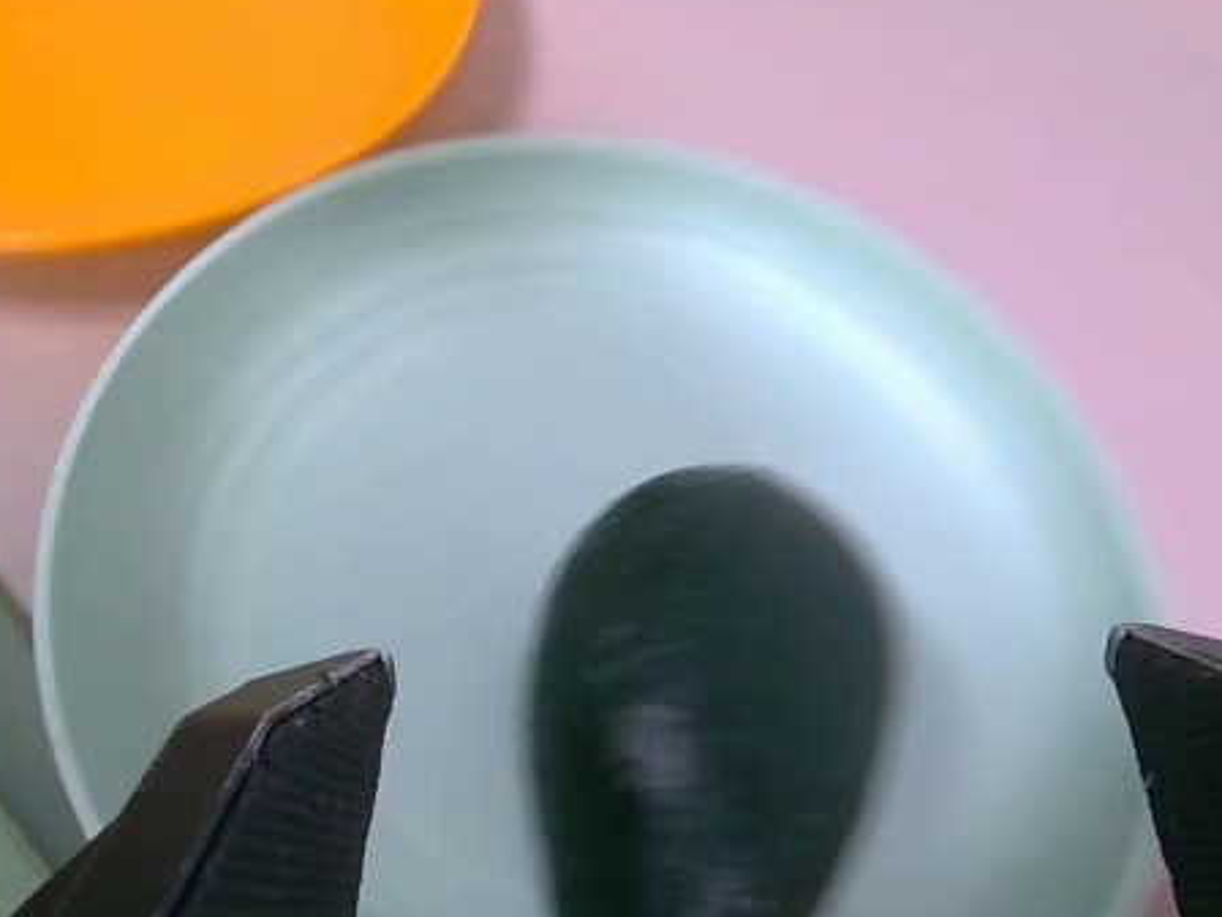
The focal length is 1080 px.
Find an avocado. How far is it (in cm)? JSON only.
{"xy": [708, 795], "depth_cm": 14.0}
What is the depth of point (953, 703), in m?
0.207
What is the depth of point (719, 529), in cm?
15.8
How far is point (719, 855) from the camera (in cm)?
13.9
